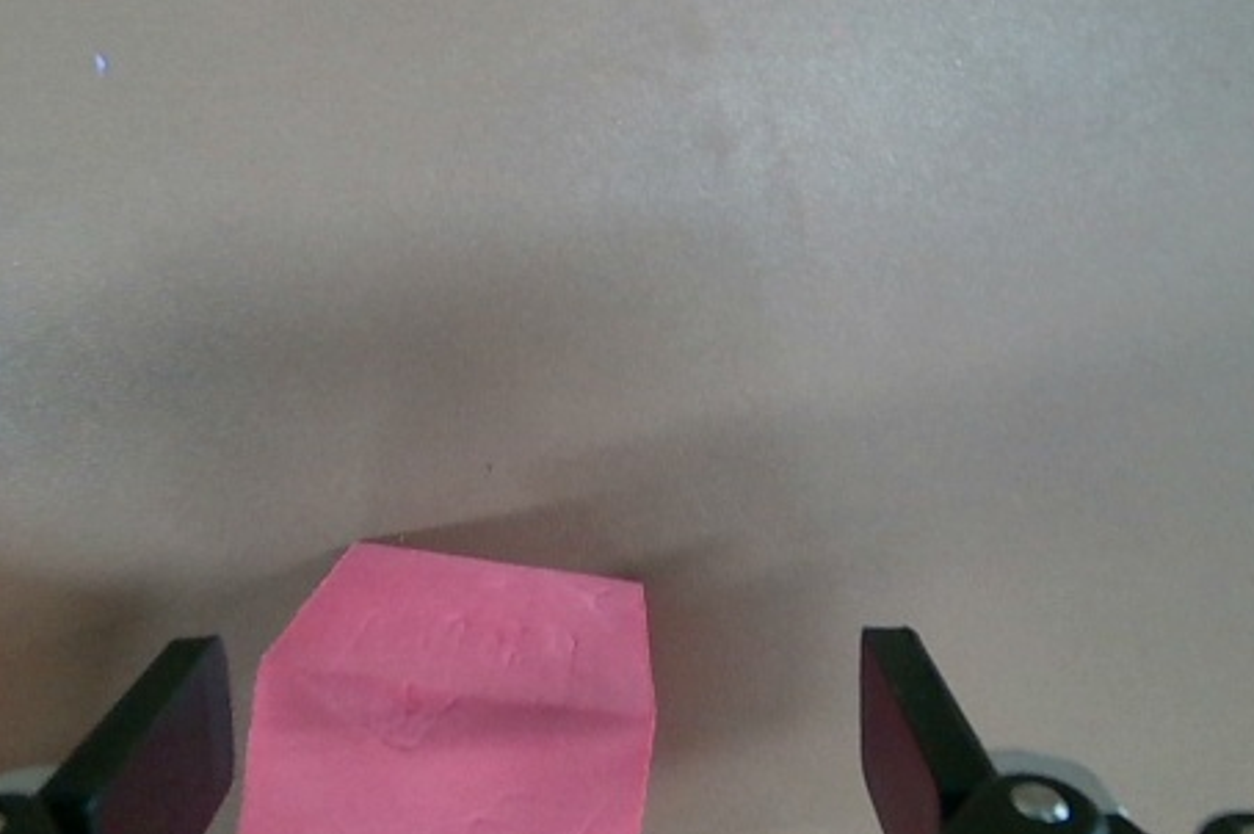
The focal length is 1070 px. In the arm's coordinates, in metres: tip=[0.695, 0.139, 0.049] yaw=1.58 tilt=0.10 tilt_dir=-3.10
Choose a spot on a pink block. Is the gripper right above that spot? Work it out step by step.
Pink block: pixel (454, 711)
Spot straight below the gripper: (553, 604)
Error right in the image ≈ -0.013 m
Error up in the image ≈ -0.007 m
Image right, in the arm's axes = (cos(yaw), sin(yaw)) = (cos(1.58), sin(1.58)) = (-0.009, 1.000)
Image up, in the arm's axes = (-sin(yaw), cos(yaw)) = (-1.000, -0.009)
Move = error right · image right + error up · image up = -0.013 · (-0.009, 1.000) + (-0.007) · (-1.000, -0.009) = (0.007, -0.013) m
Target = tip + move = (0.695, 0.139) + (0.007, -0.013) = (0.702, 0.126) m
Length of the move = √(0.007² + (-0.013)²) = 0.015 m
Lined up (within 0.02 m)? 0.015 < 0.02, so yes
